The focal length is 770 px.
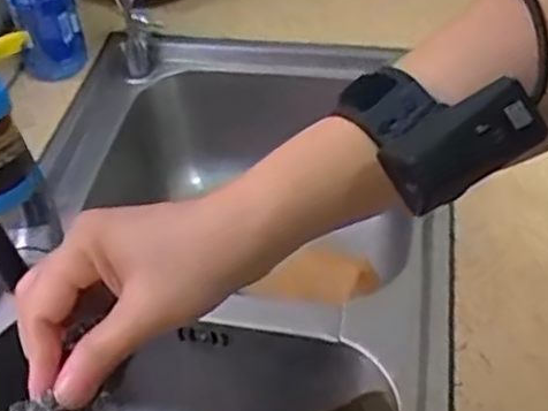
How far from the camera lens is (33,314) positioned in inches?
13.88

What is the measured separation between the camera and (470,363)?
1.892 ft

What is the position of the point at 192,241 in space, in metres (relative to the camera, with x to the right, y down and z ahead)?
(-0.036, 0.016, 0.345)

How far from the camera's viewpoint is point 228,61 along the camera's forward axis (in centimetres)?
87.7

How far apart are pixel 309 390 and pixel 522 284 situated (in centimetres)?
21.0

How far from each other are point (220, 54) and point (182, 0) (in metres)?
0.10

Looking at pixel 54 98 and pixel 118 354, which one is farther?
pixel 54 98

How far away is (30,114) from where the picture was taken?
825 mm

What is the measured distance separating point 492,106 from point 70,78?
624mm

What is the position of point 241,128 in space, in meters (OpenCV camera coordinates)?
(-0.040, -0.093, 0.921)

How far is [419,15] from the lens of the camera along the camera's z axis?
103.2 cm

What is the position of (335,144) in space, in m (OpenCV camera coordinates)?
(0.028, -0.029, 0.358)

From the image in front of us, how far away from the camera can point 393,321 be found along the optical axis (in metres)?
0.63

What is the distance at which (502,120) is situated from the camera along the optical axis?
0.33 meters

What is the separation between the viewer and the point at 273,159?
1.178 feet

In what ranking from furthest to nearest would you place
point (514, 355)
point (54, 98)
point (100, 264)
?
point (54, 98), point (514, 355), point (100, 264)

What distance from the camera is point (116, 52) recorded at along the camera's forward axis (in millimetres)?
893

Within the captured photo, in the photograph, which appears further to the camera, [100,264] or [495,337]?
[495,337]

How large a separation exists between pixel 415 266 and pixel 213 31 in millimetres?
433

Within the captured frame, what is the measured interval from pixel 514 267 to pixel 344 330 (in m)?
0.15

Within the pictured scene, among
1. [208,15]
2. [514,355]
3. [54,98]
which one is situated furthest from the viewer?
[208,15]

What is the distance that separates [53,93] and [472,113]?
24.72 inches

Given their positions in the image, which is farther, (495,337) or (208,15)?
(208,15)
